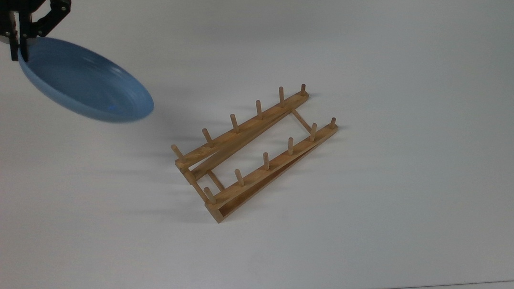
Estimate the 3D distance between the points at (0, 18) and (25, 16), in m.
0.028
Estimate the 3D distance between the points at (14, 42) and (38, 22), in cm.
4.0
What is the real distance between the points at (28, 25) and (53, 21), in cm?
3.0
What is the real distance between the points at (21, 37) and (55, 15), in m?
0.054
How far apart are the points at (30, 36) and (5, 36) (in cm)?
2.7
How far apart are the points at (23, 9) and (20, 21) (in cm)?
1.8
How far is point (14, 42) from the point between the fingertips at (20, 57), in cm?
3.0
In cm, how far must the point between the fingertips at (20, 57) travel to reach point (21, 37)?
4.2
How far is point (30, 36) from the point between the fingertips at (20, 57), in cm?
4.2
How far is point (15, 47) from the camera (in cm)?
57.3
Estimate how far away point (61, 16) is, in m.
0.563
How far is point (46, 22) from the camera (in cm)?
56.1
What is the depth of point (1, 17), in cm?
53.5
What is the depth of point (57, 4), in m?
0.559
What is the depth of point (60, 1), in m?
0.558
